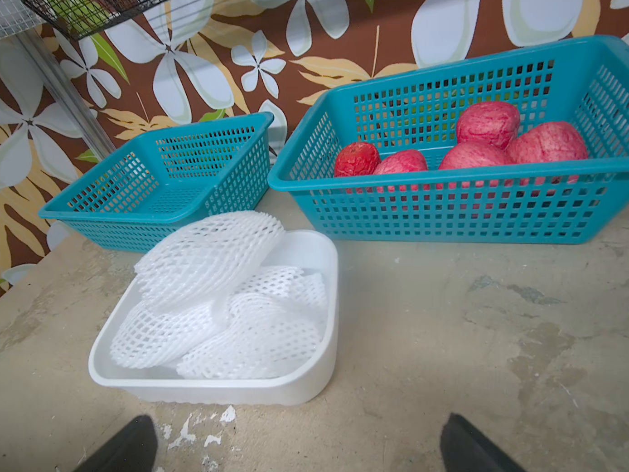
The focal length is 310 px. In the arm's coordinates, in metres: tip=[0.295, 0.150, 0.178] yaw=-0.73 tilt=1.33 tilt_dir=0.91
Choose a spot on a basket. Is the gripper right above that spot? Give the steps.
Basket: pixel (476, 181)
Going straight down, the gripper lands: below the picture
Gap right in the picture ≈ 0.141 m
Gap up in the picture ≈ 0.205 m
Picture right, in the arm's axes = (cos(yaw), sin(yaw)) = (cos(-0.73), sin(-0.73)) = (0.745, -0.667)
Picture up, in the arm's axes = (-sin(yaw), cos(yaw)) = (0.667, 0.745)
Move = gap right · picture right + gap up · picture up = 0.141 · (0.745, -0.667) + 0.205 · (0.667, 0.745) = (0.242, 0.059) m
New position = tip + move = (0.295, 0.150) + (0.242, 0.059) = (0.537, 0.209) m
Length of the move = √(0.242² + 0.059²) = 0.249 m
Lined up (within 0.02 m)? 0.249 ≥ 0.02, so no
